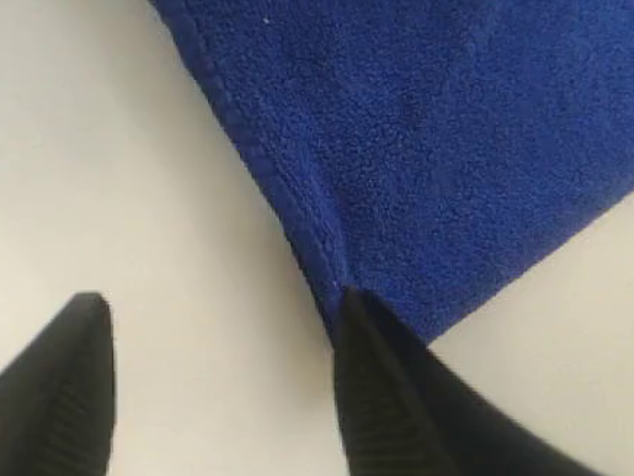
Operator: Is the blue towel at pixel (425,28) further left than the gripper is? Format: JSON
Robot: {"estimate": false}
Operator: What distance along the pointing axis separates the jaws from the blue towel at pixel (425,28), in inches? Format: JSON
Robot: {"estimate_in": 3.5}
